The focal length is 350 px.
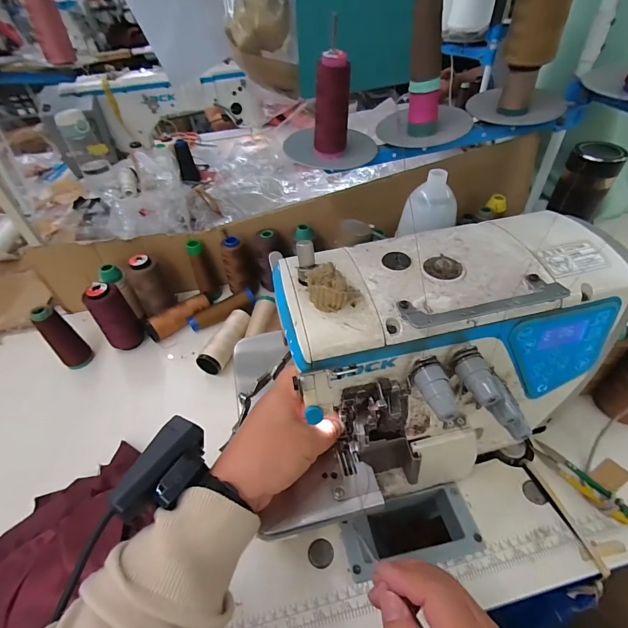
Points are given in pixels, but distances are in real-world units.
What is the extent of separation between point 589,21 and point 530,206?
0.254m

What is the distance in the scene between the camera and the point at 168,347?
1.828ft

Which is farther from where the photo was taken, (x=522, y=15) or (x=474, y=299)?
(x=522, y=15)

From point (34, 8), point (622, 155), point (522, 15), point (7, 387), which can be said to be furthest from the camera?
point (34, 8)

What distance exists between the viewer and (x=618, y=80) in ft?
1.401

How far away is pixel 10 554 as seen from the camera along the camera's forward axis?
1.188 ft

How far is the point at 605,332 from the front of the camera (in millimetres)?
292

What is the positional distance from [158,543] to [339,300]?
18.7cm

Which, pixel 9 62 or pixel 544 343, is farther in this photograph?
pixel 9 62

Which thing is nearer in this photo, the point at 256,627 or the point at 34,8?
the point at 256,627

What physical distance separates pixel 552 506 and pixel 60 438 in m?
0.618

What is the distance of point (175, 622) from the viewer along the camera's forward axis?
0.632ft

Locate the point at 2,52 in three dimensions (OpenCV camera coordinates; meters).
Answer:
(-0.604, -0.507, 0.680)

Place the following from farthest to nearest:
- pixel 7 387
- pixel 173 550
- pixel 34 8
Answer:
1. pixel 34 8
2. pixel 7 387
3. pixel 173 550

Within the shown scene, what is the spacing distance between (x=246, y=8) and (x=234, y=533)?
66.4cm

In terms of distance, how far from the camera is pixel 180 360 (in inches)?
21.16

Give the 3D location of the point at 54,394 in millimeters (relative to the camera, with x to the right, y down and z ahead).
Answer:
(-384, 119, 520)

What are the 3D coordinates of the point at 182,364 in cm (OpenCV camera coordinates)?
(-20.1, 7.8, 53.7)

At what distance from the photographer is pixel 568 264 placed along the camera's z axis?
27.9 centimetres

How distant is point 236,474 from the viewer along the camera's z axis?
24.6 centimetres

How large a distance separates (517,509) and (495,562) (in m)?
0.061

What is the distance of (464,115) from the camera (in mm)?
474

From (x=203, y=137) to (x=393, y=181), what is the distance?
864mm
